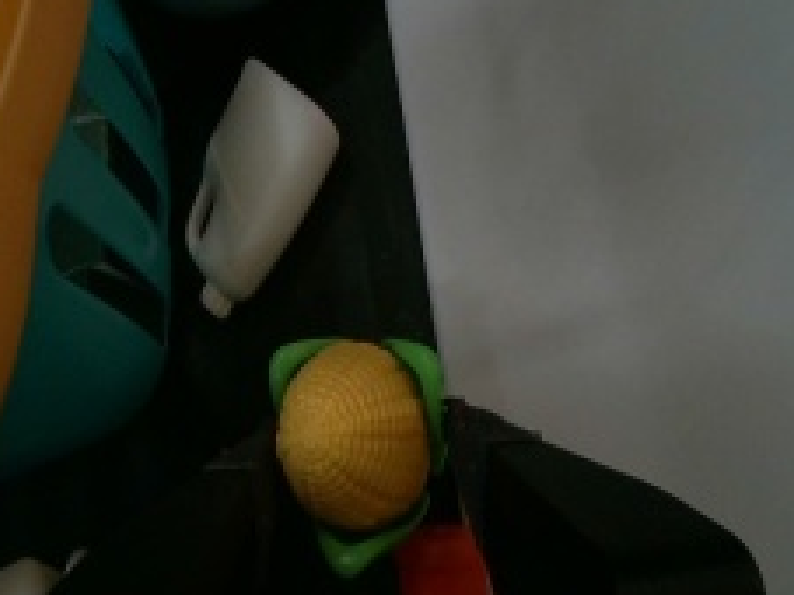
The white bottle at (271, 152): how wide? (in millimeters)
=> 40
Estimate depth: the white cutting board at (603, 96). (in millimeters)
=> 186
